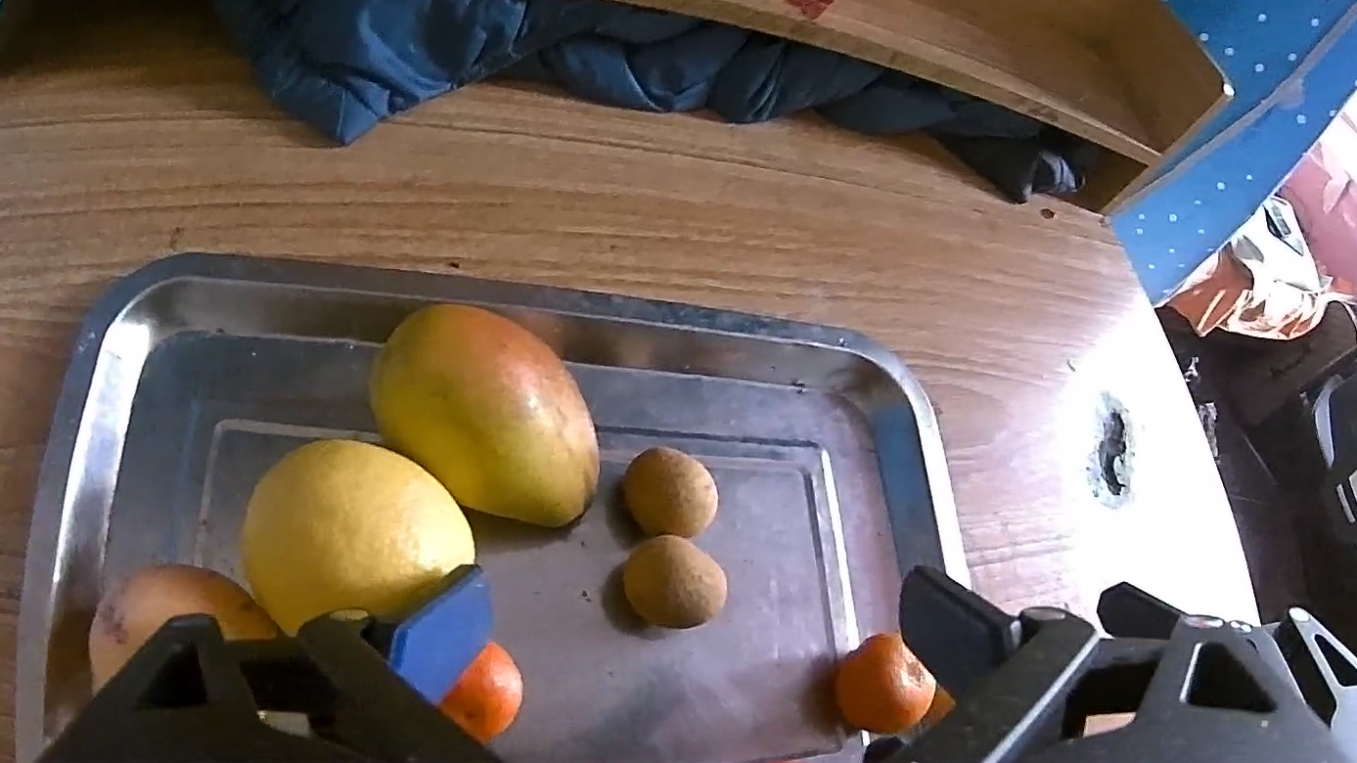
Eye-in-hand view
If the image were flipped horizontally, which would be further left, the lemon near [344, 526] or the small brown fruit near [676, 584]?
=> the small brown fruit
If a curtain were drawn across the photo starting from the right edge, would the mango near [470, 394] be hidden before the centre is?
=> no
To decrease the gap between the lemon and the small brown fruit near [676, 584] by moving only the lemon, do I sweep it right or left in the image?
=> right
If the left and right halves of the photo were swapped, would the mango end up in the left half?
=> no
